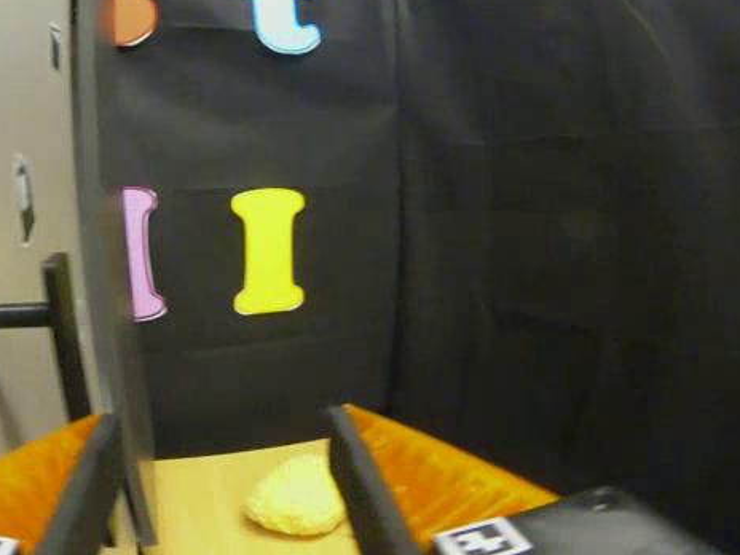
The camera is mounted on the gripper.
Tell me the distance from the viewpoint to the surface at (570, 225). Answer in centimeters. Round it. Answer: 79 cm.
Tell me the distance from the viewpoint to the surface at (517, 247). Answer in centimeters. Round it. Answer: 87 cm.
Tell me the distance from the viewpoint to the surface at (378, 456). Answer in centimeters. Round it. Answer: 13 cm.
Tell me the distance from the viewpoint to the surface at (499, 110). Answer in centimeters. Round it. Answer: 83 cm.
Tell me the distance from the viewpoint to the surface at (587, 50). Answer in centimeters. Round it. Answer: 67 cm.
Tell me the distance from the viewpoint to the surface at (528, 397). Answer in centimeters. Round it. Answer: 90 cm.
